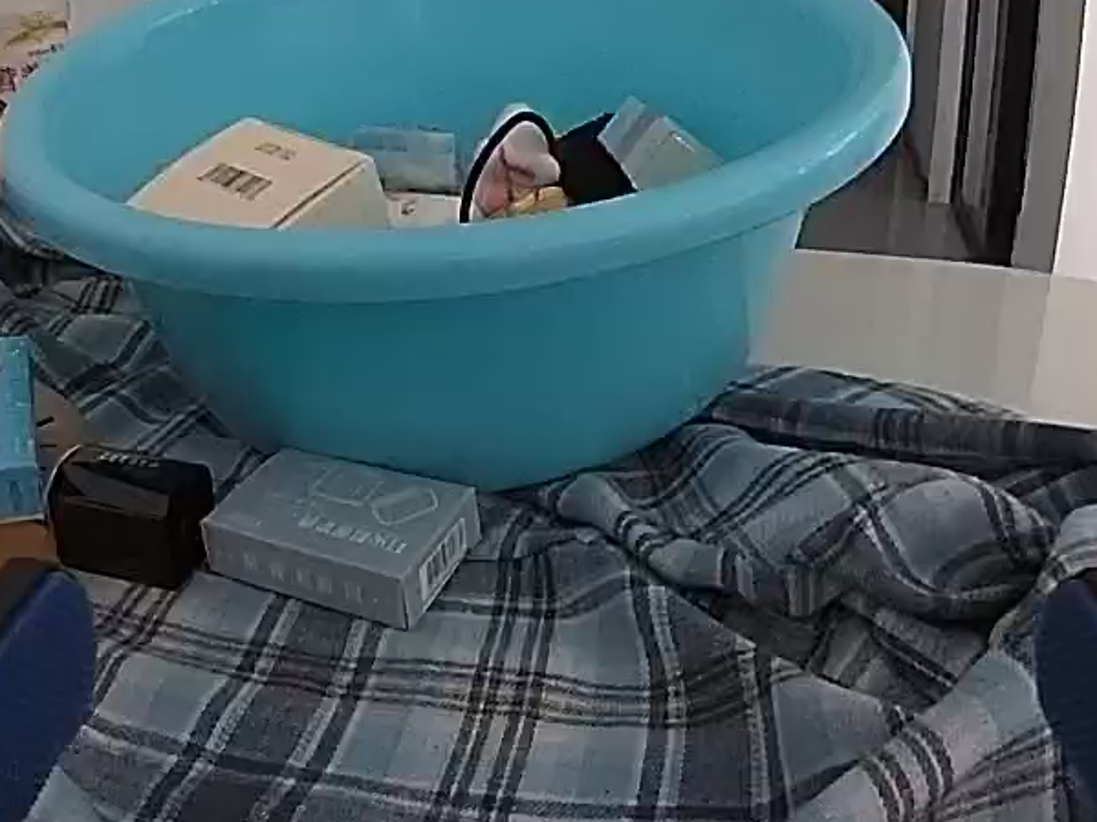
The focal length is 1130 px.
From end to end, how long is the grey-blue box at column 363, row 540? 6.9cm.
